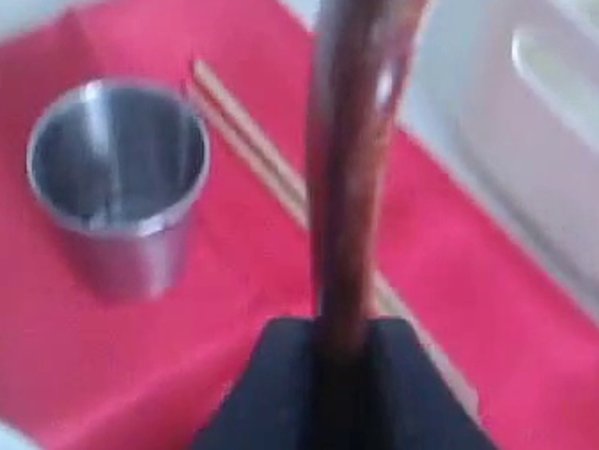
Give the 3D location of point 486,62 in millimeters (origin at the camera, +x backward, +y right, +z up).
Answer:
(-438, 96, 83)

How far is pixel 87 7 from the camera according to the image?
1.673ft

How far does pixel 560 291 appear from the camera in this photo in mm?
449

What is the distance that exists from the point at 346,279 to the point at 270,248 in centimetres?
35.4

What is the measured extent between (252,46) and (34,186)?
0.190 metres

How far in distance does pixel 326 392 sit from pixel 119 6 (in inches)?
17.88

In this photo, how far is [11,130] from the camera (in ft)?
1.559

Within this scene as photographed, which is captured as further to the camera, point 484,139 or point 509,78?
point 484,139

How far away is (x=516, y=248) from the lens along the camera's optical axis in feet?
1.511

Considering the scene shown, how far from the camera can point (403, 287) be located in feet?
1.469

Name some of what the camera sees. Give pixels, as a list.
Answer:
- small dark wooden spoon (373,15)

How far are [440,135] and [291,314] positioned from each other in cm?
14.5

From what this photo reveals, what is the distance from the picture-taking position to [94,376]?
16.31 inches

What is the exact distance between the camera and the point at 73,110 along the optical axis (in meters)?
0.395

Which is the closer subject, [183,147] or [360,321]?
[360,321]

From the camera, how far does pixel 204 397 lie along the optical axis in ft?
1.355

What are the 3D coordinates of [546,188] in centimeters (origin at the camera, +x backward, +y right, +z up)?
(-44.5, 12.7, 1.9)

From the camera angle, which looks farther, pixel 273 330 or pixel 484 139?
pixel 484 139
